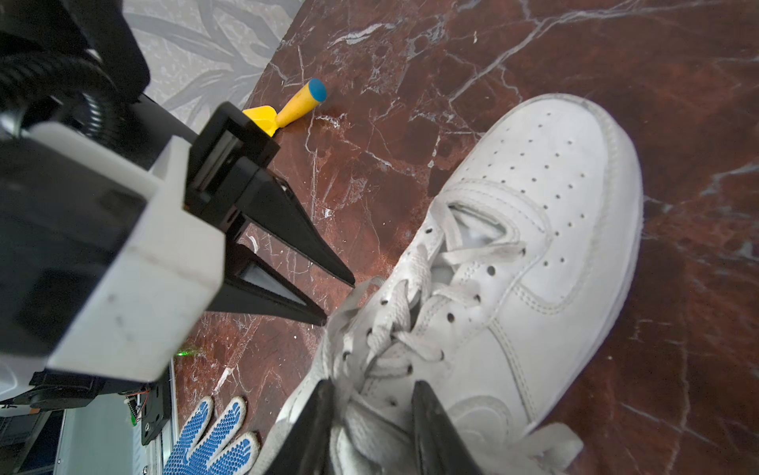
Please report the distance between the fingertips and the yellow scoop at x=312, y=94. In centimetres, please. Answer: The straight-line distance between the gripper tips and the yellow scoop at x=312, y=94 is 31.3 centimetres.
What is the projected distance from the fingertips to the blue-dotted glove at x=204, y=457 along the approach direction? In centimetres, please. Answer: The fingertips would come level with the blue-dotted glove at x=204, y=457 after a forward move of 10.4 centimetres.
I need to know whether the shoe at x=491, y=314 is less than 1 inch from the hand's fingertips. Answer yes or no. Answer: no
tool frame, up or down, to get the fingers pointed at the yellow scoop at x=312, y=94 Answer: In the end effector's frame, pointing straight at the yellow scoop at x=312, y=94 requires the gripper to move up.
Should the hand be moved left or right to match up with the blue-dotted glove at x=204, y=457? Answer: For alignment with the blue-dotted glove at x=204, y=457, the direction of travel is left.
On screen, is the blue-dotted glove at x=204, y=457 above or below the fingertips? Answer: The blue-dotted glove at x=204, y=457 appears below the fingertips in the image.
